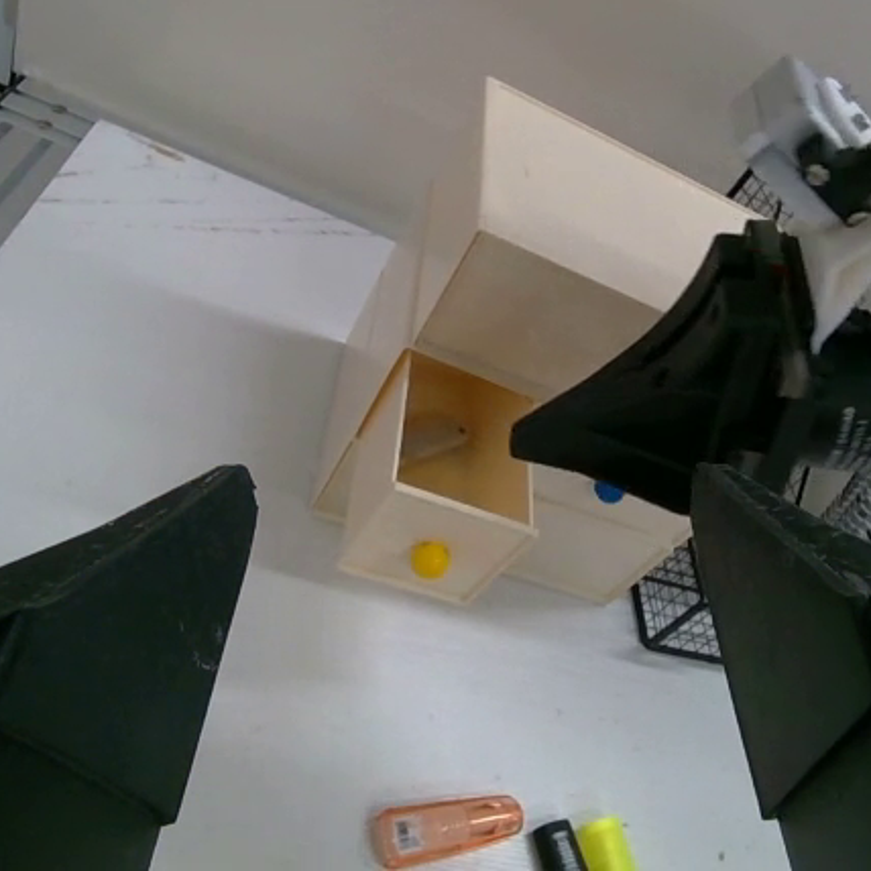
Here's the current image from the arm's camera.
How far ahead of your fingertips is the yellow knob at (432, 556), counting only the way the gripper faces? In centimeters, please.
9.6 centimeters
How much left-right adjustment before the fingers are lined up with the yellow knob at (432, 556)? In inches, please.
left: 1.0 inches
